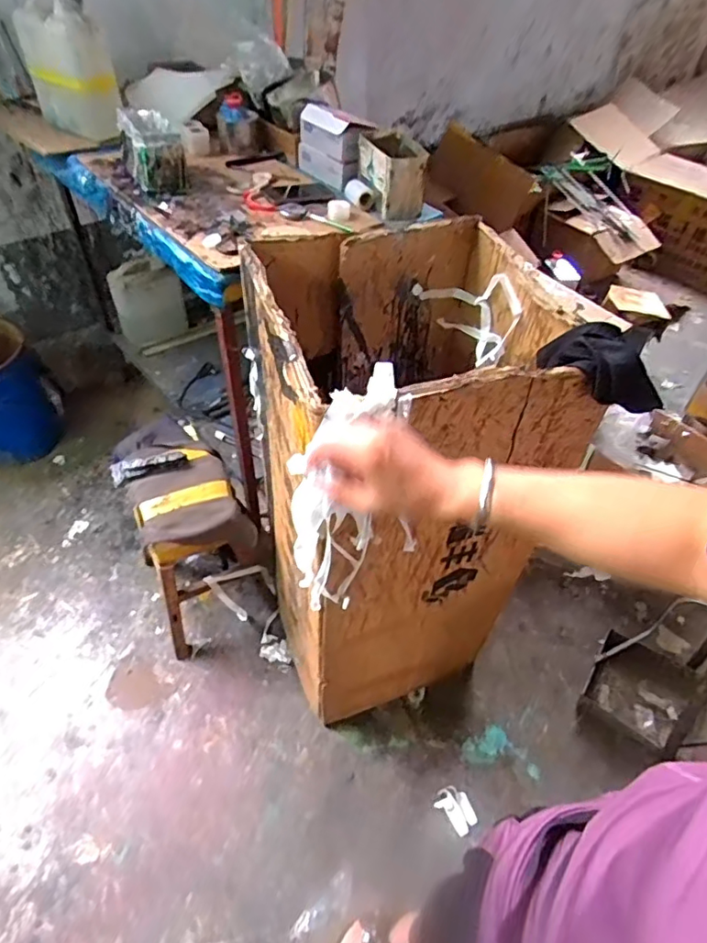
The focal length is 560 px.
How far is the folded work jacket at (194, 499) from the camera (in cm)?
120.4
